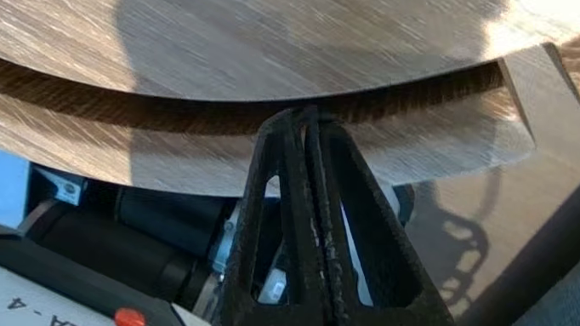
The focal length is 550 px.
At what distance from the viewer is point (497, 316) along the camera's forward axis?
0.85 metres

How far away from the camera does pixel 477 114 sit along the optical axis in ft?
0.40

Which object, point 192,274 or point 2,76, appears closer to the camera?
point 2,76

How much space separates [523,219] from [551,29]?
0.73 m

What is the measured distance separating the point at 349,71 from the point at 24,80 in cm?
9.9

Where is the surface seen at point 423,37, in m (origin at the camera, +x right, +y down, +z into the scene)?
(0.028, -0.027, 0.116)

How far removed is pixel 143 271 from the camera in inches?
18.20

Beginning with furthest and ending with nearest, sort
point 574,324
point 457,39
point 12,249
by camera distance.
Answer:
point 574,324 > point 12,249 > point 457,39

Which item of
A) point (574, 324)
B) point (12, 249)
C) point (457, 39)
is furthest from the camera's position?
point (574, 324)

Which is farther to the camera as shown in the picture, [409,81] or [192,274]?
[192,274]

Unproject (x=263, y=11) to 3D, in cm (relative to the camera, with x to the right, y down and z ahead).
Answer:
(-0.6, -3.4, 12.1)

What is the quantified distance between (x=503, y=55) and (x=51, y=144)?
0.400 ft

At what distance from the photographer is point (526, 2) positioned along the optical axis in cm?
10.9

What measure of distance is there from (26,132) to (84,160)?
2.0 cm

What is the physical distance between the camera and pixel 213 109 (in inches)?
5.72

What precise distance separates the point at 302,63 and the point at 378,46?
0.02 m

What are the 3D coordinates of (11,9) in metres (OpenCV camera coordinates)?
(-0.074, -0.041, 0.137)

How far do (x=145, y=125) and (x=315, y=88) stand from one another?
49 millimetres

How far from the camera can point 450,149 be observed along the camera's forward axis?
128mm

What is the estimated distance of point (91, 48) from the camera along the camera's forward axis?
137 mm

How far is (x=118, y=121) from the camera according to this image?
0.15 m

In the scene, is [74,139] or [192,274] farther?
[192,274]

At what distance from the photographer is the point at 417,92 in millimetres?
126
